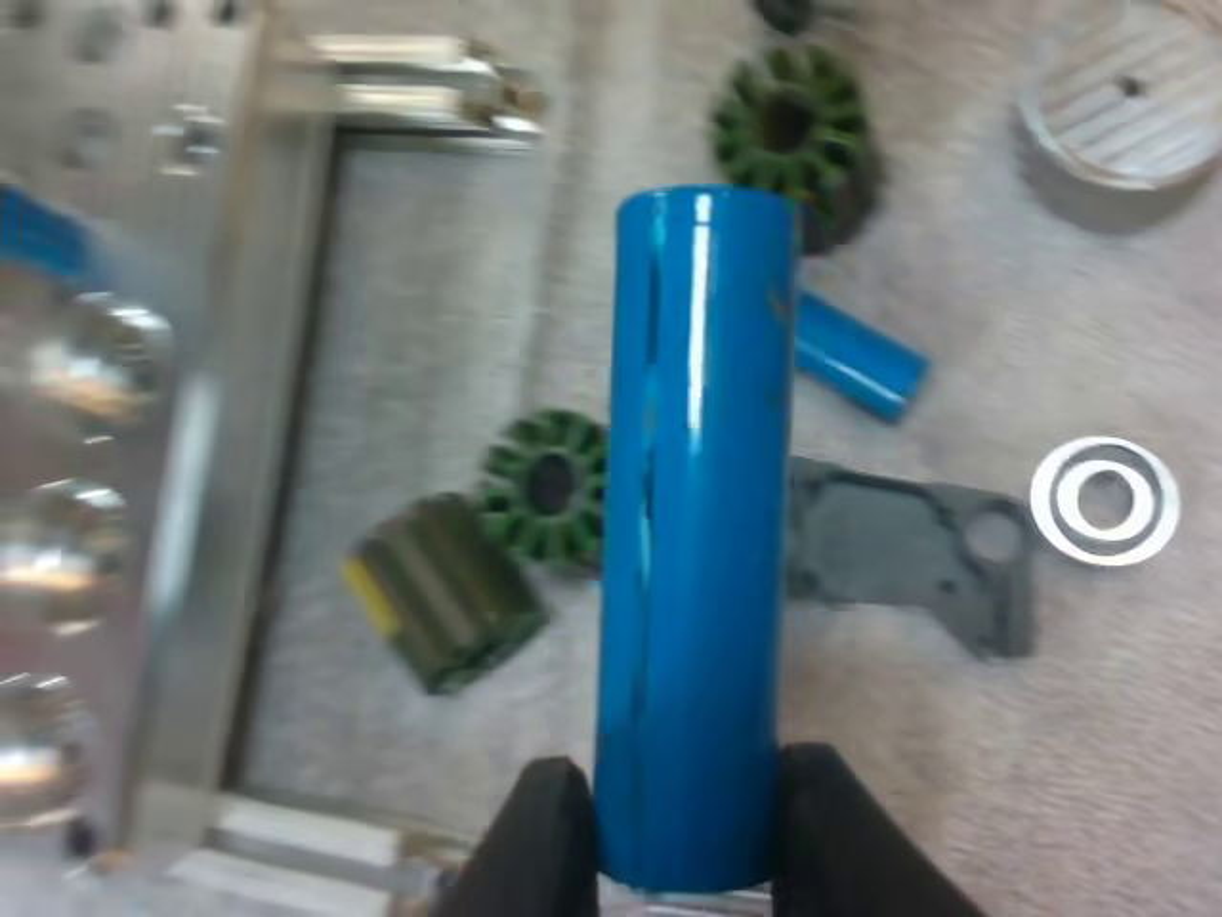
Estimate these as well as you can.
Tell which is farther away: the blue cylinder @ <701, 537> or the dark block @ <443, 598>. dark block
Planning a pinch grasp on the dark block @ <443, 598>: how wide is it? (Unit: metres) 0.036
